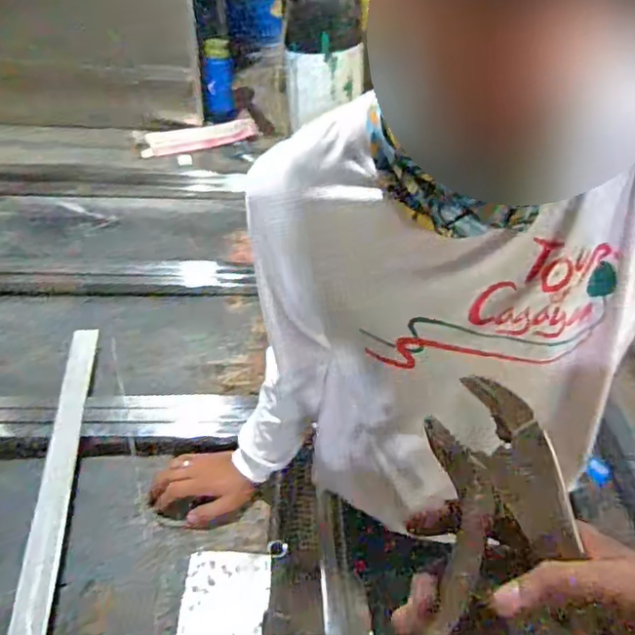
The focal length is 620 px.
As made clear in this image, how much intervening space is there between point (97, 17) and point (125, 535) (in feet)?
4.842

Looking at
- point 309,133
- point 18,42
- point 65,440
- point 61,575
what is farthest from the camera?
point 18,42

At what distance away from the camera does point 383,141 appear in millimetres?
507

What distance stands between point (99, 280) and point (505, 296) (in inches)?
41.06

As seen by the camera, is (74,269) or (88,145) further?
(88,145)

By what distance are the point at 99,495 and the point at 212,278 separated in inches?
26.06

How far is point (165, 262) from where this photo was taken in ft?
4.713

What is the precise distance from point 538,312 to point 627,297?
9.3 centimetres

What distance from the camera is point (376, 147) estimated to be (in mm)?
518

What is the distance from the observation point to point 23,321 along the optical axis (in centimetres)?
120.2

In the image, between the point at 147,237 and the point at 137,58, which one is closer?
the point at 147,237

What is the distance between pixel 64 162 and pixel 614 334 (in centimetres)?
152.4

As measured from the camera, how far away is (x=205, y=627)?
0.766 m

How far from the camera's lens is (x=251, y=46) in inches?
86.33

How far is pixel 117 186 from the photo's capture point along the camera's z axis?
1700 mm

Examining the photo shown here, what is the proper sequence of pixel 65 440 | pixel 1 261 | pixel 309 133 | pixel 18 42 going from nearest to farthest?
1. pixel 309 133
2. pixel 65 440
3. pixel 1 261
4. pixel 18 42

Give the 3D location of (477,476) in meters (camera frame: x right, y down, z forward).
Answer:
(0.087, 0.087, 0.334)

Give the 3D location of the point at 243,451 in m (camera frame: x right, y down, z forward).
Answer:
(-0.110, 0.199, 0.913)

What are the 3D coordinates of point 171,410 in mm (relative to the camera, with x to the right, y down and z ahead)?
(-242, 154, 1020)

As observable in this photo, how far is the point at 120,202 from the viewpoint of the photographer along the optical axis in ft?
4.809

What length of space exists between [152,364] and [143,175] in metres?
0.794

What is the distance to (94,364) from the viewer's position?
1.053m

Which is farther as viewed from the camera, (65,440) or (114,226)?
(114,226)
